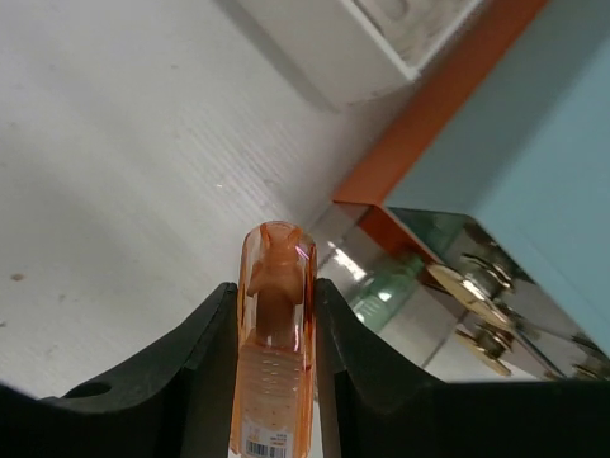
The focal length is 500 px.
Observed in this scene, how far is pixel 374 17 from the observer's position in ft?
0.969

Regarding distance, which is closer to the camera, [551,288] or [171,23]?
[551,288]

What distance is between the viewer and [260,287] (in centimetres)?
14.3

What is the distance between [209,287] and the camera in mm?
286

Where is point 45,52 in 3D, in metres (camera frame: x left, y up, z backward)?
(0.134, 0.091, -0.252)

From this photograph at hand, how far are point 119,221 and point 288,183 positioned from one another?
3.80 inches

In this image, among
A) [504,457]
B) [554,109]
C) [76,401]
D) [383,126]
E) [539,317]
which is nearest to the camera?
[504,457]

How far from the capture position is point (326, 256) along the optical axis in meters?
0.304

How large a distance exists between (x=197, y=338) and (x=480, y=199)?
107mm

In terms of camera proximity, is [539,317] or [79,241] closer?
[539,317]

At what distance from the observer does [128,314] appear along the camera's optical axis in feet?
0.901

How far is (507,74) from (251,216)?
15.1 cm

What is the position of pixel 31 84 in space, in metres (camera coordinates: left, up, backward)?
(0.140, 0.074, -0.252)

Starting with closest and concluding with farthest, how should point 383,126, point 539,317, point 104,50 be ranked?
1. point 539,317
2. point 104,50
3. point 383,126

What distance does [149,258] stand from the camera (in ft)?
0.903

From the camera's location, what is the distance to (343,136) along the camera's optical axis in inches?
11.83

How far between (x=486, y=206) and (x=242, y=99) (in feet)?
0.544

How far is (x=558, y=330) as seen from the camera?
20.3 centimetres

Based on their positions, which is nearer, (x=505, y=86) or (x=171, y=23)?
(x=505, y=86)

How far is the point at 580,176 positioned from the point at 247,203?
17.2cm

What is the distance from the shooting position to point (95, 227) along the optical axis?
0.266 metres

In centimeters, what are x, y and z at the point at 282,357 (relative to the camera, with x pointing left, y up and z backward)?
(0.7, -3.7, -14.6)

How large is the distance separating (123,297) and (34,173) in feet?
0.262
